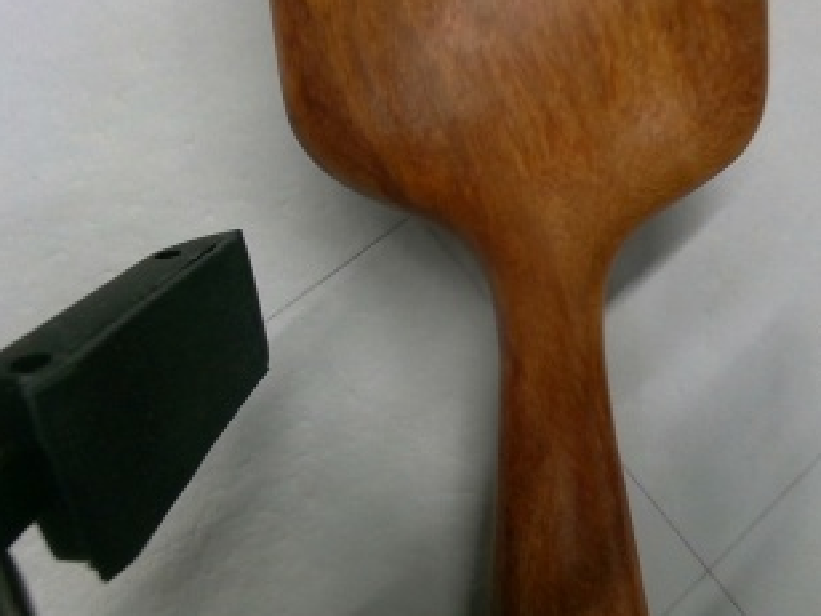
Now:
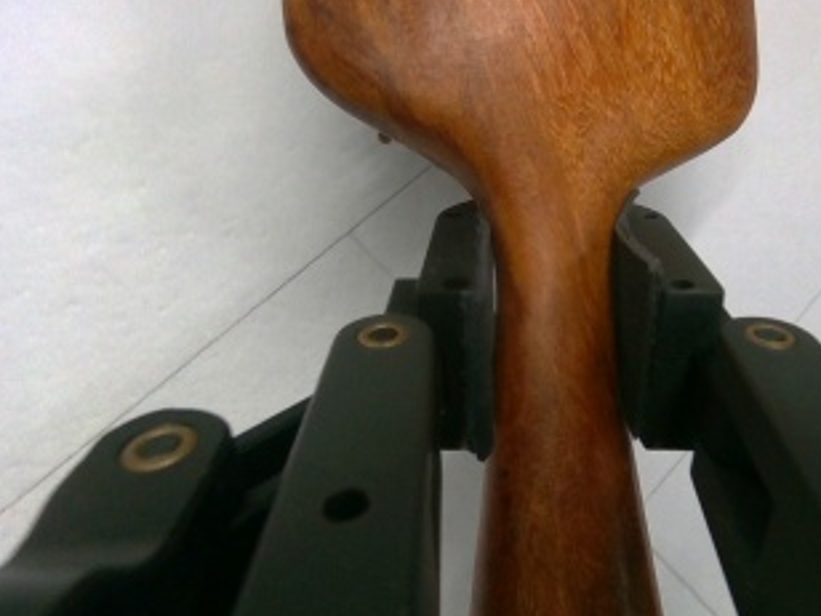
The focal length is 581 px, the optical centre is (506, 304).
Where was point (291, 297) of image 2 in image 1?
[348, 281]
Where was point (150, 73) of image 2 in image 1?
[206, 13]
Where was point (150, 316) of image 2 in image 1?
hidden
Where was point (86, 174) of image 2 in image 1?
[131, 125]
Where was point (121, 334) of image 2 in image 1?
hidden
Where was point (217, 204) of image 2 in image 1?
[272, 168]
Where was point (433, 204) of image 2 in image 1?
hidden
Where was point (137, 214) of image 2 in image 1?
[184, 174]
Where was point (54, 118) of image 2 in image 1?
[99, 59]
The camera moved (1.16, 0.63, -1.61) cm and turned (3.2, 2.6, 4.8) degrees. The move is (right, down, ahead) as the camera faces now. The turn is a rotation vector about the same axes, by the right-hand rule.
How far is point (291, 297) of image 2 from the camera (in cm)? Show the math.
In image 1: (348, 281)
Lens distortion: small
Corrected for the turn = (348, 281) rotated by (-3.2, -2.6, -4.8) degrees = (319, 328)
Shift in y = 328 - 297 = 31 px
Pixels from centre = 328 - 304 = 24 px
Depth = (focal length * move down - pixels from centre * move ahead) / shift = (581 * 0.63 - 24 * (-1.61)) / 31 = (366.03 - (-38.64)) / 31 = 404.67 / 31 = 13.1 cm
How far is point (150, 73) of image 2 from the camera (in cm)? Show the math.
In image 1: (206, 13)
Lens distortion: small
Corrected for the turn = (206, 13) rotated by (-3.2, -2.6, -4.8) degrees = (158, 73)
Shift in x = 158 - 150 = 8 px, too small to triangulate
Estimated depth ≈ 13.9 cm
